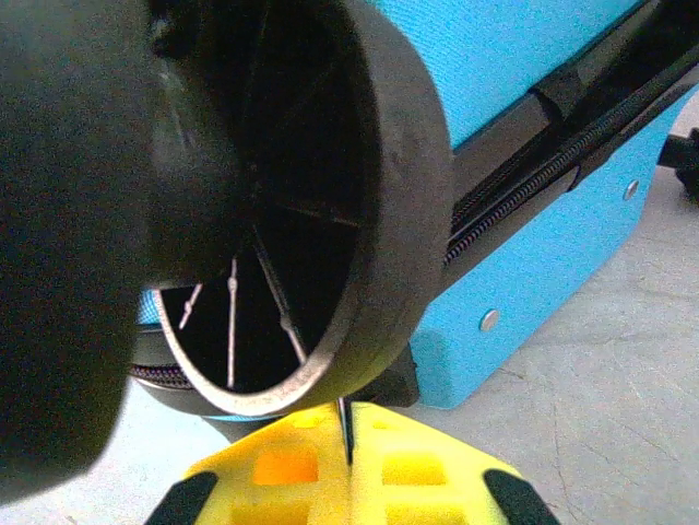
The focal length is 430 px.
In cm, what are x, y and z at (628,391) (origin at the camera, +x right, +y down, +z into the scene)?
(12.2, 5.4, 18.2)

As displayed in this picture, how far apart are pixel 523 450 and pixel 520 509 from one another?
0.452ft

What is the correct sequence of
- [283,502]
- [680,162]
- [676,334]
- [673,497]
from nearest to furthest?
[283,502] < [673,497] < [676,334] < [680,162]

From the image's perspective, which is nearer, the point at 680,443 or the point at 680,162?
the point at 680,443

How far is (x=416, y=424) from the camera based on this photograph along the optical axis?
7.9 cm

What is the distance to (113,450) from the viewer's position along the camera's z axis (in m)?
0.223

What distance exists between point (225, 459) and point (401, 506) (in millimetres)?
28

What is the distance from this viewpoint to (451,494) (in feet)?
0.194

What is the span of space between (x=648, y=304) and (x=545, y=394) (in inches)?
2.91

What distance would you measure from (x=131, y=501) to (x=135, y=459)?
0.068 feet

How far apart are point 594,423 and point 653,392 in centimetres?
3.0

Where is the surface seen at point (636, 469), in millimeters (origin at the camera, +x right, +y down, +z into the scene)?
(111, 78, 161)

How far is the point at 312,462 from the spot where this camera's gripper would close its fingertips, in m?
0.023

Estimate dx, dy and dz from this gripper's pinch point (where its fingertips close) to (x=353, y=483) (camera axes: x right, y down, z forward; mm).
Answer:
(0, -3, -31)

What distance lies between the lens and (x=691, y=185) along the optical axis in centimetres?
25.1

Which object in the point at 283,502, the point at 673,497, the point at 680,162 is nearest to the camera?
the point at 283,502

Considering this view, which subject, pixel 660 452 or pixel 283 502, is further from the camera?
pixel 660 452

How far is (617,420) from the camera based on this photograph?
175 mm

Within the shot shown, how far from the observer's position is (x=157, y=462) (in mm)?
211

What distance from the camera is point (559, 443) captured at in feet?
0.571

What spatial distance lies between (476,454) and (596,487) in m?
0.128

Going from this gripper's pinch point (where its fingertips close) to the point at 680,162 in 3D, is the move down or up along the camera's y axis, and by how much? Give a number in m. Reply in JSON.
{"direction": "up", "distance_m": 0.095}

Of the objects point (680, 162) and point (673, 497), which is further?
point (680, 162)

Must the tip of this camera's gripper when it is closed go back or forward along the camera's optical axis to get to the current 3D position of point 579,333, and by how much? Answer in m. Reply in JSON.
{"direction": "forward", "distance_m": 0.115}

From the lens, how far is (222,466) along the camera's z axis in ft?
0.216

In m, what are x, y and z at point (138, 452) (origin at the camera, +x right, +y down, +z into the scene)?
(-0.106, 0.096, 0.218)

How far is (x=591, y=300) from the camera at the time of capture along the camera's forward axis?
0.721 feet
